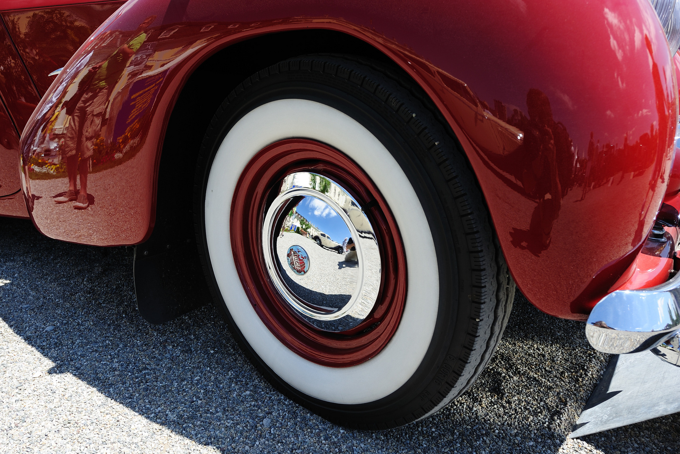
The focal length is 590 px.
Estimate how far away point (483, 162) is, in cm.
81.9
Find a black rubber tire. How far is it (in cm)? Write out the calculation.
Position in the image: (445, 218)
Edge pixels: (320, 55), (461, 393)
Size in pixels = √((461 − 320)² + (393 − 55)²) = 366 px
Actual size ≈ 56.5 cm
Distance from the camera = focal length × actual size ÷ size in pixels = 590 × 56.5 ÷ 366 = 91.1 cm
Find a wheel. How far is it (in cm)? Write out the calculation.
Position in the image: (390, 219)
Edge pixels: (270, 67), (425, 415)
Size in pixels = √((425 − 270)² + (415 − 67)²) = 381 px
Actual size ≈ 65.8 cm
Distance from the camera = focal length × actual size ÷ size in pixels = 590 × 65.8 ÷ 381 = 101.9 cm
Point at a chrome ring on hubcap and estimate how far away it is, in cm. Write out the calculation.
Position in the image: (316, 262)
Edge pixels: (293, 173), (347, 328)
Size in pixels = √((347 − 293)² + (328 − 173)²) = 164 px
Actual size ≈ 30.1 cm
Distance from the camera = focal length × actual size ÷ size in pixels = 590 × 30.1 ÷ 164 = 108.3 cm
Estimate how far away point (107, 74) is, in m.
1.074
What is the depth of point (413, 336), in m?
0.968
